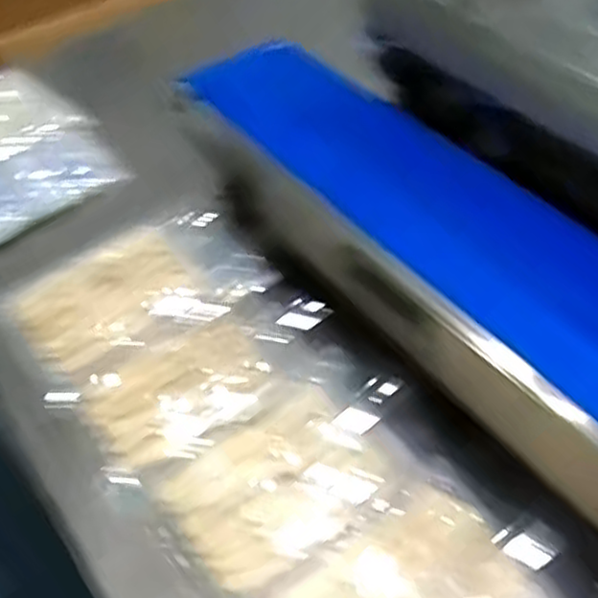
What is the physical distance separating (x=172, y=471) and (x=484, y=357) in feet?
0.891

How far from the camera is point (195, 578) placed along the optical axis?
563 millimetres

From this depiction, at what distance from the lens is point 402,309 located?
60.0cm

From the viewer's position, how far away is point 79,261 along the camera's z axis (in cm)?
76.9

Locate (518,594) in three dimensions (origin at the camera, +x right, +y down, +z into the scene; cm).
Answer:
(15.8, 21.2, 53.5)

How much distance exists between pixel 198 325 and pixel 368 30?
345mm

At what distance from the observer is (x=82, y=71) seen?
52.59 inches

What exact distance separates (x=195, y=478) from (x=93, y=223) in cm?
42.6

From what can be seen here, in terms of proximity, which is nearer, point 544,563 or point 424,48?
point 544,563

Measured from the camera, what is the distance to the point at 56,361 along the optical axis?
68.1 cm

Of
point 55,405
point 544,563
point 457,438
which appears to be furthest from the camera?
point 55,405

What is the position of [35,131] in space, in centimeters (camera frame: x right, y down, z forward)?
(-35.9, -22.8, 100.4)

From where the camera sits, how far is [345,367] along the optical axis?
2.201 feet

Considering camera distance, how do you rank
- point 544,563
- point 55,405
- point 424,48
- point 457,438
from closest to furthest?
point 544,563
point 457,438
point 55,405
point 424,48

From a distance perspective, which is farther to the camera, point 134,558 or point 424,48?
point 424,48

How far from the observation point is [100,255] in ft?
2.491

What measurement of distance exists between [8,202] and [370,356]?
515mm

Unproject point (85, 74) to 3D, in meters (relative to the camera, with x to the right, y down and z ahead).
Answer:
(-0.389, -0.410, 1.346)

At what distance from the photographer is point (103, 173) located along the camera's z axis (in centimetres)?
95.4

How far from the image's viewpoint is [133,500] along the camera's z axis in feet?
1.987

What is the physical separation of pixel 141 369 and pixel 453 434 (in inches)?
11.24

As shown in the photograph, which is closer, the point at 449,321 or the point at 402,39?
the point at 449,321

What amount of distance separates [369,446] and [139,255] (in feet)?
1.024
